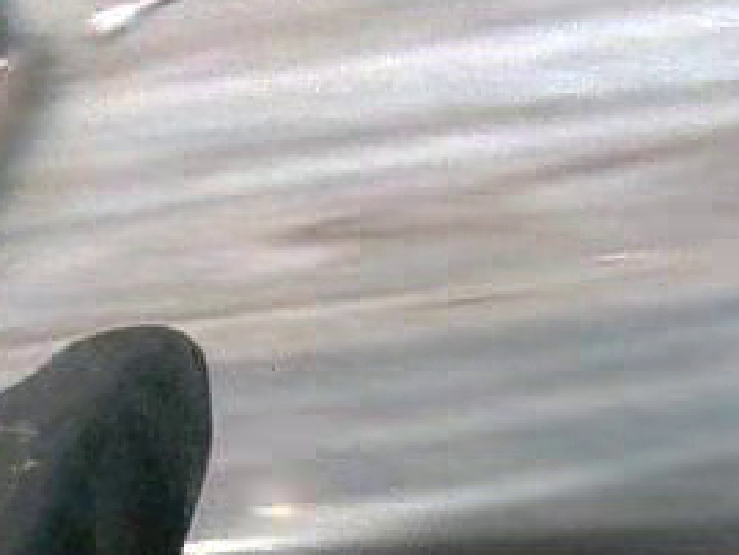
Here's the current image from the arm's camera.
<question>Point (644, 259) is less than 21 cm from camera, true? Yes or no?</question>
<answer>no</answer>
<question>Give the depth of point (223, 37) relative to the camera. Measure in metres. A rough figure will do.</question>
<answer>That's 0.48 m.</answer>
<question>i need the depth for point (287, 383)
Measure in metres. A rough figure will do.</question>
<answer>I'd say 0.26 m.</answer>
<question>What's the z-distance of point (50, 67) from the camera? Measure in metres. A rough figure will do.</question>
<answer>The camera is 0.46 m from point (50, 67).</answer>
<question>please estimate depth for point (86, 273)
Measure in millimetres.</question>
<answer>314 mm.</answer>
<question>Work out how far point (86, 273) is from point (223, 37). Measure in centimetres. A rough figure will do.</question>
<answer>It comes to 19 cm.</answer>
